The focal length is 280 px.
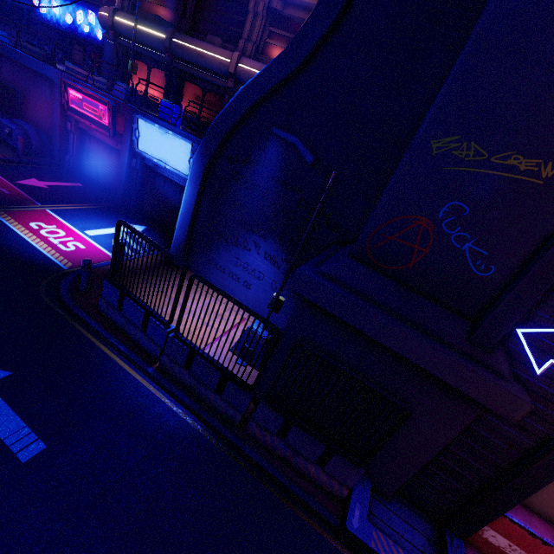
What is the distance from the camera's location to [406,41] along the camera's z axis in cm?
677

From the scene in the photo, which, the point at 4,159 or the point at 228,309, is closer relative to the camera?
the point at 228,309

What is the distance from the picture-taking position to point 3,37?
16484mm

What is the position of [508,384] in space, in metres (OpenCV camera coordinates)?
(3.83, 1.78, 4.59)

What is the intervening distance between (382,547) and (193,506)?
364cm

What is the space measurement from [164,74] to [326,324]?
71.0 ft

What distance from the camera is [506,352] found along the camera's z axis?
4.91 meters

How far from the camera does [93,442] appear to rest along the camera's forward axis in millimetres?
5309

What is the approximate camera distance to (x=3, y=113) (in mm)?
16578

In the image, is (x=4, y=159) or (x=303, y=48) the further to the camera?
(x=4, y=159)

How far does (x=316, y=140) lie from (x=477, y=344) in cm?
665

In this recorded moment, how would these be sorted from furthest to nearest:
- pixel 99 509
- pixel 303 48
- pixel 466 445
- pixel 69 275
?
1. pixel 69 275
2. pixel 303 48
3. pixel 466 445
4. pixel 99 509

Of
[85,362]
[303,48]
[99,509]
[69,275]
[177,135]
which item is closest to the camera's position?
[99,509]

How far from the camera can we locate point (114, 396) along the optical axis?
6207mm

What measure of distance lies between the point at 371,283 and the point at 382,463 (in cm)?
408

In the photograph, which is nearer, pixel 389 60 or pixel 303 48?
pixel 389 60

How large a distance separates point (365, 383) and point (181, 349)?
13.9 ft

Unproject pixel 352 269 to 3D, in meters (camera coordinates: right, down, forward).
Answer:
(1.53, -0.15, 5.58)

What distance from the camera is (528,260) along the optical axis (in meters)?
4.50

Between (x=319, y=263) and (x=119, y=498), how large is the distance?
5.65 meters

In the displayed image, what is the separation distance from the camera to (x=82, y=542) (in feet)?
13.7

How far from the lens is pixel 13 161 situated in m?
14.3

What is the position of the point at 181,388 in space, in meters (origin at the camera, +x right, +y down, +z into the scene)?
(-2.34, 2.72, 6.78)
